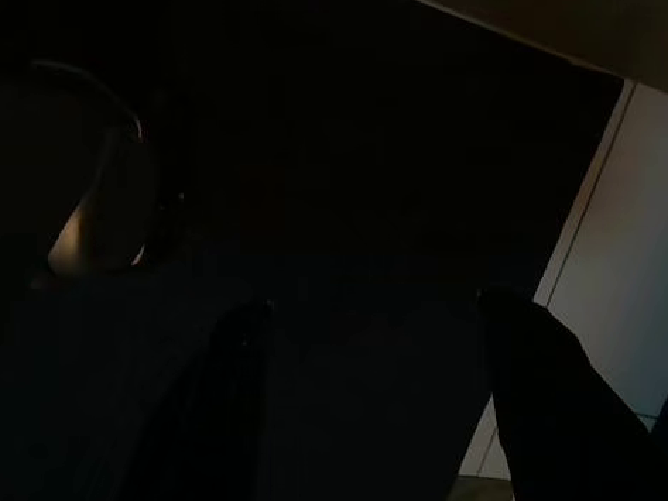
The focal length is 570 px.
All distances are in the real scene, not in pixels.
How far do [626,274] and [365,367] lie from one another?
36.7cm

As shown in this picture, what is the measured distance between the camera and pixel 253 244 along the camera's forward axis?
651mm

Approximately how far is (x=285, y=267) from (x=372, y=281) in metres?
0.105

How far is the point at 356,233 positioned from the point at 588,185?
0.979ft

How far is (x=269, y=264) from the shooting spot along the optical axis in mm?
660

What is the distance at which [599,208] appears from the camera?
0.722 metres

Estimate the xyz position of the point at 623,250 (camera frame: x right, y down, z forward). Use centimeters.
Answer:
(37.7, -0.1, 74.6)

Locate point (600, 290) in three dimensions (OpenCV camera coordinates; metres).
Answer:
(0.350, 0.051, 0.754)

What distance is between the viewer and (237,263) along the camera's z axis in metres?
0.655

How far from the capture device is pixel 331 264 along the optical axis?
67.1 centimetres

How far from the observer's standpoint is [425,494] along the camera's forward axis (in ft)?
2.574

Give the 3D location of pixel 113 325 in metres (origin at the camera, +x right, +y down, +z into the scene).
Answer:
(-0.252, 0.085, 0.656)

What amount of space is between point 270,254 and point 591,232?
407mm

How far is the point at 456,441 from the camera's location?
2.527ft

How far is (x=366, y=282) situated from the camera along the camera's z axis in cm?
68.5

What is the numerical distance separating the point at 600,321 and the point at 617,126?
257 millimetres

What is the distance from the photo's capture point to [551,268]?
0.729 metres

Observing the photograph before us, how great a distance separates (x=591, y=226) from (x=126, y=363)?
593mm
